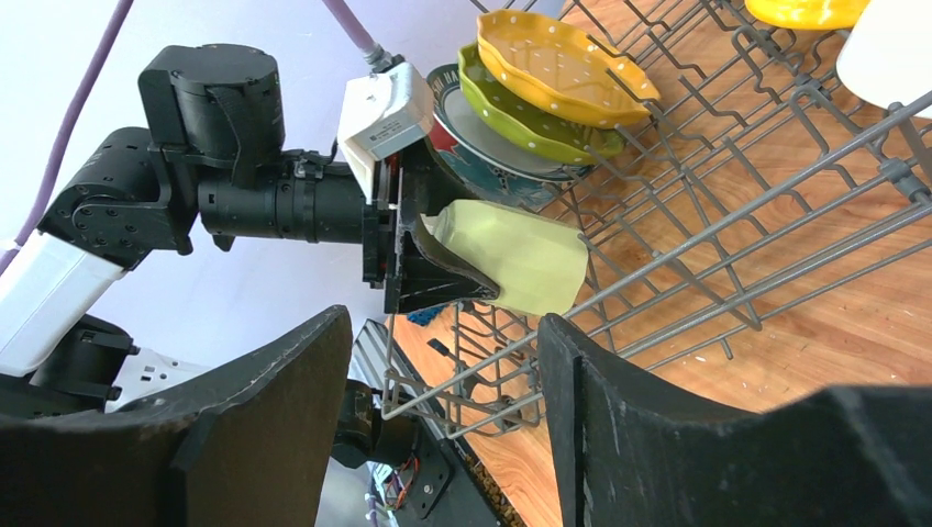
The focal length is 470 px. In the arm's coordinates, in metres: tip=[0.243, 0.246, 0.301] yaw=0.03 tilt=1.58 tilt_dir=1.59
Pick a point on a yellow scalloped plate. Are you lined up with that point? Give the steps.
Yellow scalloped plate: at (562, 67)
Spot straight below the gripper: (794, 486)
Offset right in the image ≈ -0.008 m
Offset up in the image ≈ 0.366 m
Image right, in the arm's axes = (cos(yaw), sin(yaw)) = (cos(0.03), sin(0.03)) = (1.000, 0.030)
Image up, in the arm's axes = (-sin(yaw), cos(yaw)) = (-0.030, 1.000)
Move = offset right * image right + offset up * image up = -0.008 * (1.000, 0.030) + 0.366 * (-0.030, 1.000) = (-0.019, 0.366) m
New position = tip + move = (0.243, 0.246) + (-0.019, 0.366) = (0.224, 0.612) m
Length of the move = sqrt((-0.019)^2 + 0.366^2) = 0.366 m
Lined up (within 0.02 m)? 0.366 >= 0.02, so no
